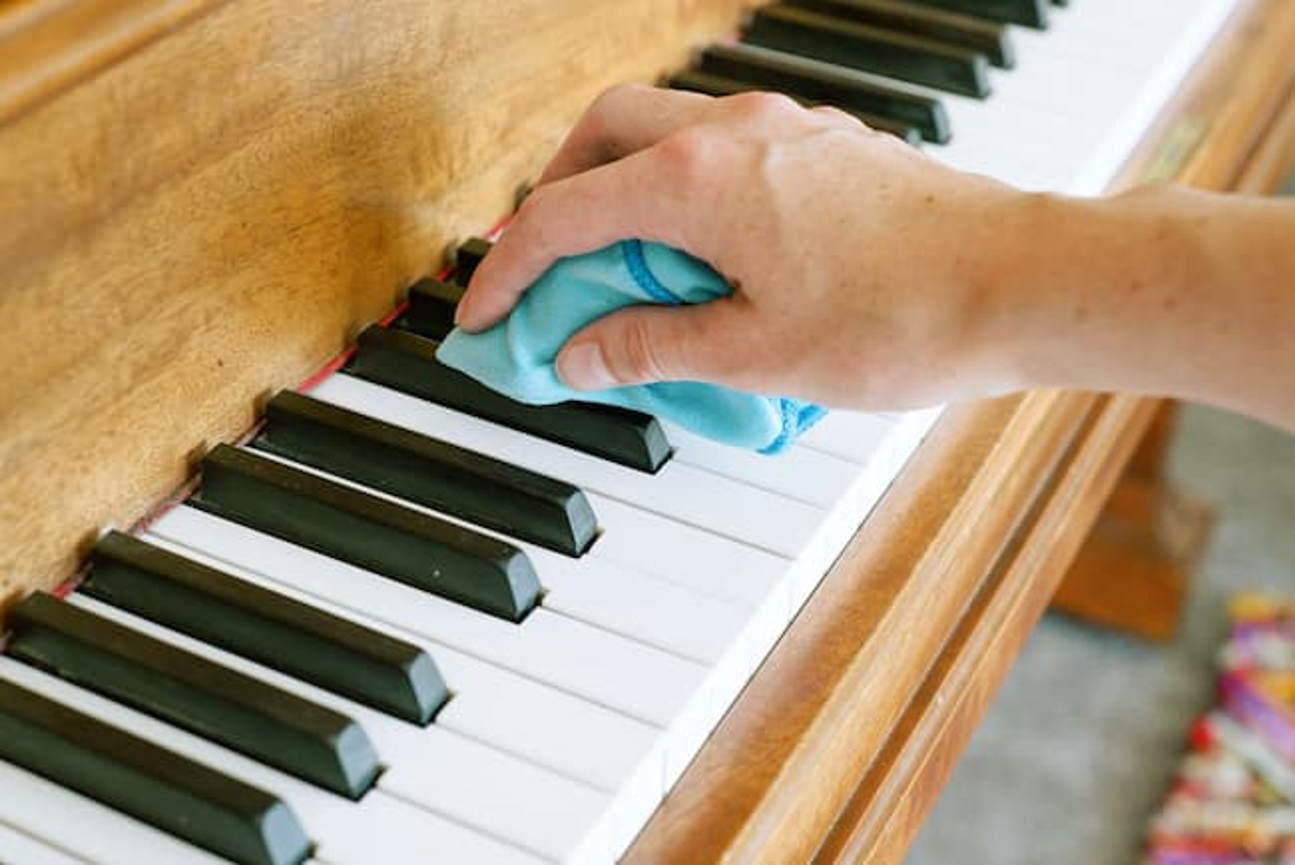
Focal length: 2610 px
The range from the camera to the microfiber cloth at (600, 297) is 62.9 centimeters.
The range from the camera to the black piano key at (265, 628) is 59.6 centimeters.
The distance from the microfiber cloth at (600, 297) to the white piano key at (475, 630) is 8.7 centimeters.
